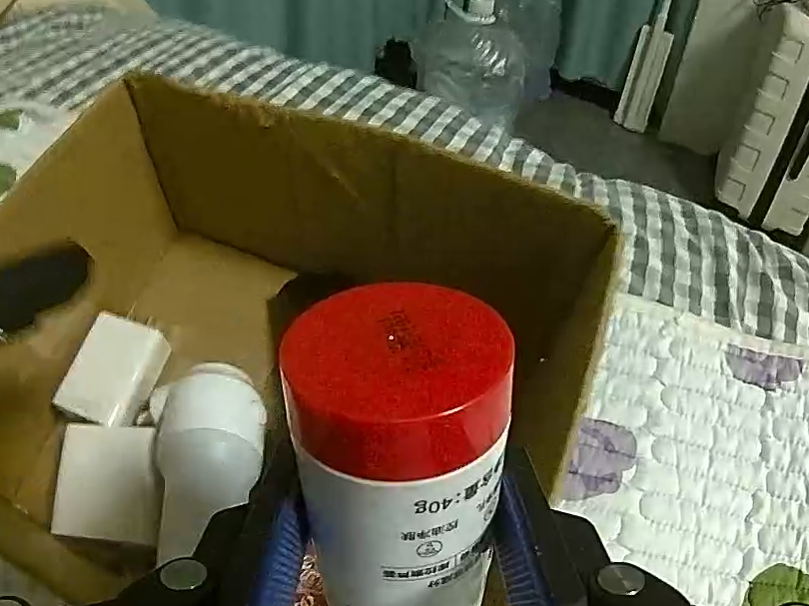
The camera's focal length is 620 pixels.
Identify the one closer to the camera: the white bottle at (211, 429) or the cardboard box at (194, 200). The white bottle.
With the gripper opened to 1cm, will the red cap at (400, 375) fit between the fingers? Write 1 for yes and 0 for no. 0
depth of the red cap at (400, 375)
Report lengths in cm. 8.9cm.
how far between the cardboard box at (194, 200) and the red cap at (400, 375)
Report lengths in cm. 23.9cm.
